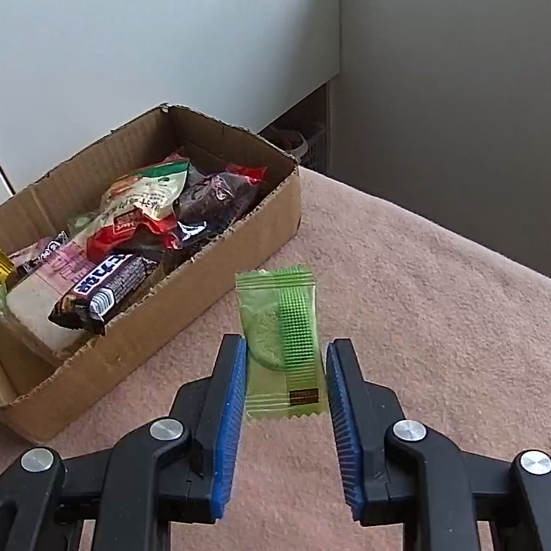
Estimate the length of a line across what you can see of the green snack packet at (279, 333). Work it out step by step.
Actual size ≈ 4.5 cm
Opposite edges: (274, 270), (287, 417)
Size in the image = sqrt((287 - 274)^2 + (417 - 270)^2) = 148 px
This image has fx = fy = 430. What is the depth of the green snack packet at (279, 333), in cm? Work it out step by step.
Distance = focal length * actual size / size in the image = 430 * 4.5 / 148 = 13.1 cm
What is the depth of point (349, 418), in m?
0.085
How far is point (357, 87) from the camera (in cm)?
78.4
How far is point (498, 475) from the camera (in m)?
0.066
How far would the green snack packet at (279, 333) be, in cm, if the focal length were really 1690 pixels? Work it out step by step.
Distance = focal length * actual size / size in the image = 1690 * 4.5 / 148 = 51.4 cm
